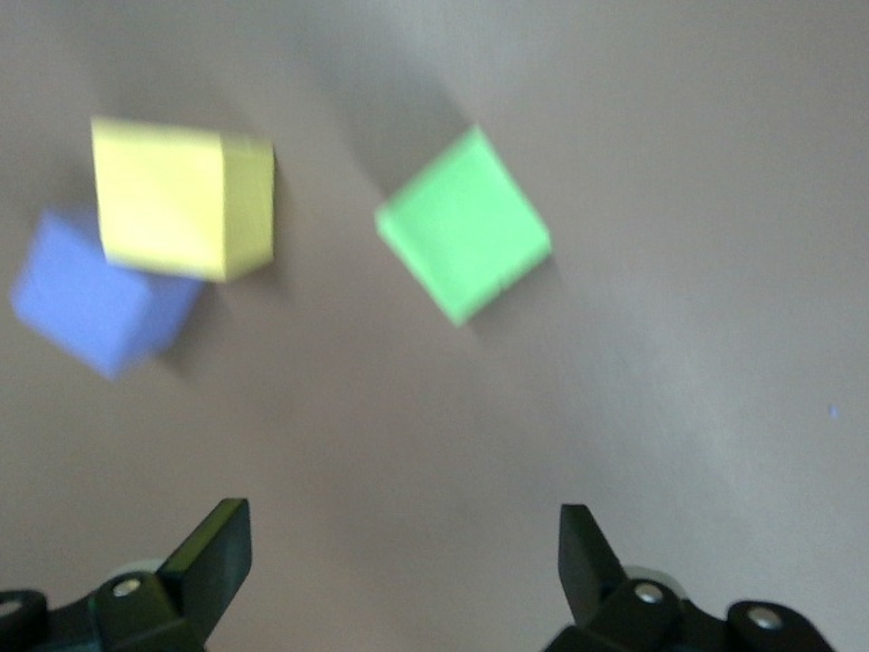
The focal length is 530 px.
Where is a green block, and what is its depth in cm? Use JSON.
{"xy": [463, 227], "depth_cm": 23.8}
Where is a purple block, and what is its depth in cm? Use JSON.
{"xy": [113, 315], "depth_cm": 26.7}
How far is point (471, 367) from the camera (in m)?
0.324
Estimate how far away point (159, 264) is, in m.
0.254
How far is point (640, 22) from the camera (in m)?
0.258
